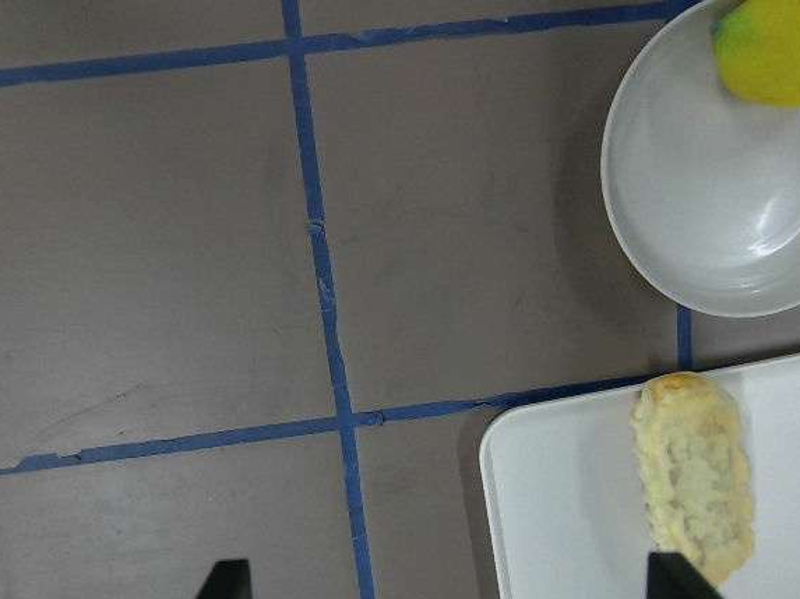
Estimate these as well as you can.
The end effector points straight at the lemon located at (776, 48) after shifting 200 millimeters right and 195 millimeters up.
Lining up the fingers on the bowl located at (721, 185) means moving them 201 millimeters right and 126 millimeters up.
Measured left/right from the fingertips, the bread sits 178 millimeters right.
